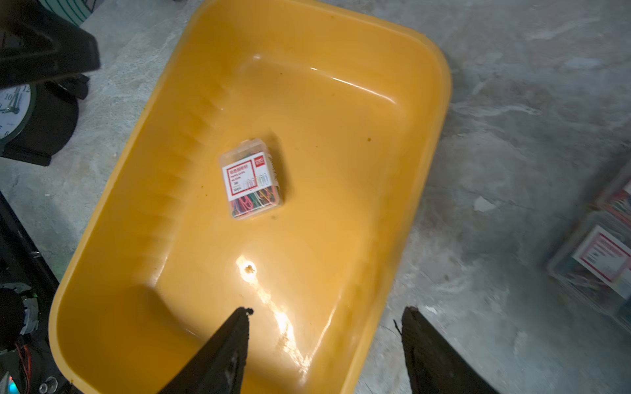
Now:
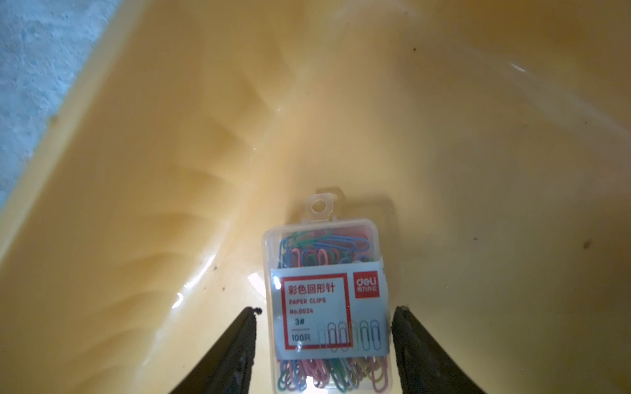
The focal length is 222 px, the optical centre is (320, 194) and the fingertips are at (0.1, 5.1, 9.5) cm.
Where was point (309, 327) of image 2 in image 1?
[240, 184]
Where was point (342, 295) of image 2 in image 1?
[250, 168]
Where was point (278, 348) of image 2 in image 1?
[229, 196]
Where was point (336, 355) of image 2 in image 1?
[251, 191]
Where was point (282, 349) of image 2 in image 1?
[230, 196]
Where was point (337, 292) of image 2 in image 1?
[248, 167]
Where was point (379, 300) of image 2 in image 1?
[265, 165]
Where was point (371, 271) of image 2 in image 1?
[260, 155]
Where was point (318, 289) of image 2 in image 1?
[241, 168]
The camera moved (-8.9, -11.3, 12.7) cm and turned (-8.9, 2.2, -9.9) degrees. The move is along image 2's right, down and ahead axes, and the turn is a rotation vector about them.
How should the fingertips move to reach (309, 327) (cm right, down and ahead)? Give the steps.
Match in image 1: (240, 184)
Lens distortion: small
Without the rotation = (240, 184) rotated by (8.9, -2.2, 9.9) degrees = (234, 134)
Parallax in y = 134 - 327 = -193 px
Pixels from centre = 134 - 194 = -60 px
Depth = (focal length × move down - pixels from centre × move ahead) / parallax = (222 × (-11.3) - (-60) × 12.7) / (-193) = (-2508.6 - (-762)) / (-193) = -1746.6 / (-193) = 9.0 cm
Right of the camera ≈ -0.5 cm
Down from the camera ≈ 5.1 cm
Offset = (right, down, depth) - fingertips = (-0.5, 5.1, 9.0) - (0.1, 5.1, 9.5) = (-0.6, 0.0, -0.5) cm
If I closed now, would that point be between the fingertips? yes
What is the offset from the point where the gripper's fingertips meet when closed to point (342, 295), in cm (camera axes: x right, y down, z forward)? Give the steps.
Match in image 1: (250, 168)
Lens distortion: small
Without the rotation = (250, 168) rotated by (8.9, -2.2, 9.9) degrees = (247, 119)
Parallax in y = 119 - 295 = -176 px
Pixels from centre = 119 - 194 = -75 px
Depth = (focal length × move down - pixels from centre × move ahead) / parallax = (222 × (-11.3) - (-75) × 12.7) / (-176) = (-2508.6 - (-952.5)) / (-176) = -1556.1 / (-176) = 8.8 cm
Right of the camera ≈ 0.9 cm
Down from the camera ≈ 3.7 cm
Offset = (right, down, depth) - fingertips = (0.9, 3.7, 8.8) - (0.1, 5.1, 9.5) = (0.8, -1.4, -0.7) cm
If I closed now, would that point be between the fingertips? maybe
